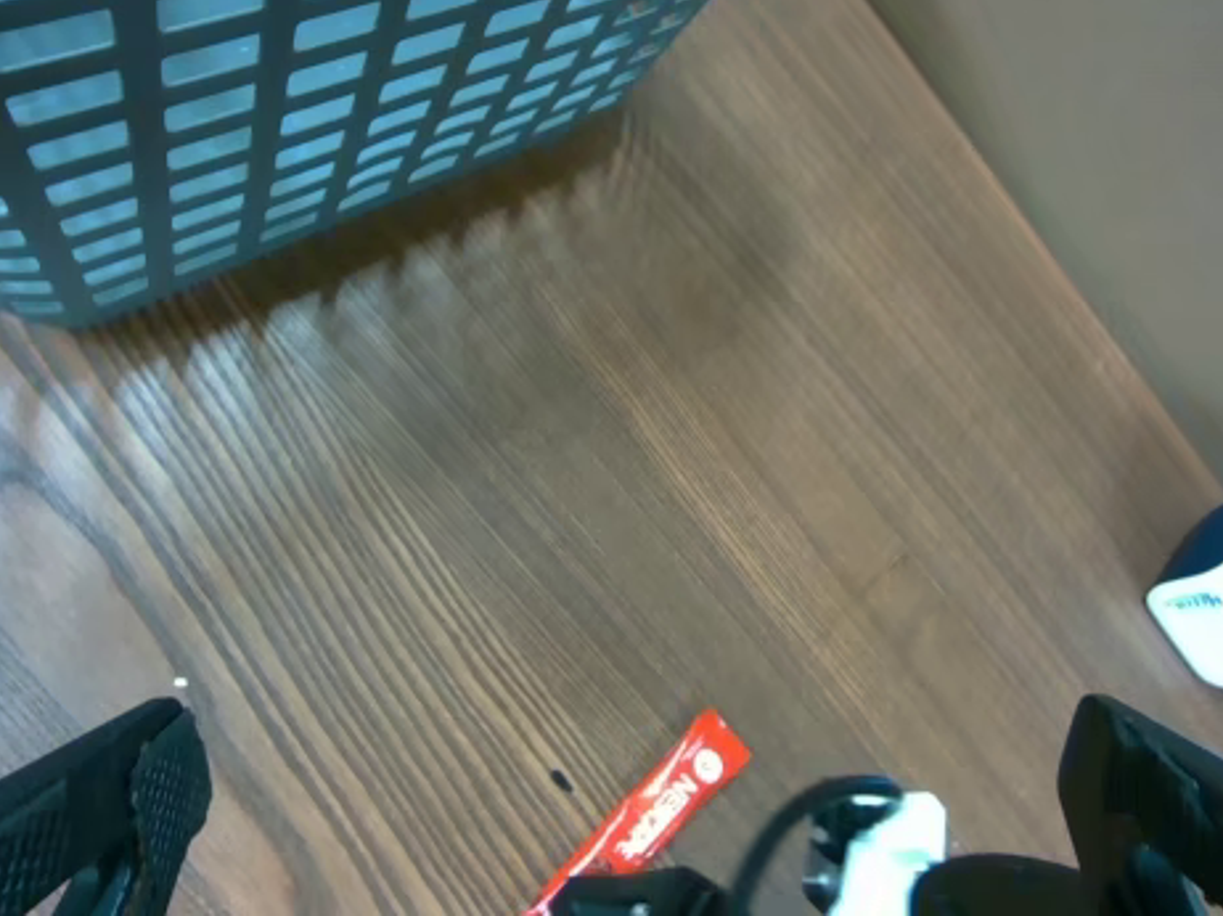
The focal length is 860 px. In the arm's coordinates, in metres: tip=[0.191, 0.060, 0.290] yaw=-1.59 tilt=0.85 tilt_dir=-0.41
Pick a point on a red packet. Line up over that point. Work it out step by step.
Red packet: pixel (705, 761)
Where the gripper would land: (343, 718)
Gap right in the picture ≈ 0.169 m
Gap up in the picture ≈ -0.019 m
Picture right, in the arm's axes = (cos(yaw), sin(yaw)) = (cos(-1.59), sin(-1.59)) = (-0.019, -1.000)
Picture up, in the arm's axes = (-sin(yaw), cos(yaw)) = (1.000, -0.019)
Move = gap right × picture right + gap up × picture up = 0.169 × (-0.019, -1.000) + (-0.019) × (1.000, -0.019) = (-0.022, -0.169) m
Goal = tip + move = (0.191, 0.060) + (-0.022, -0.169) = (0.169, -0.109) m
Length of the move = √((-0.022)² + (-0.169)²) = 0.170 m
Lined up before the move (within 0.02 m)? 0.170 ≥ 0.02, so no
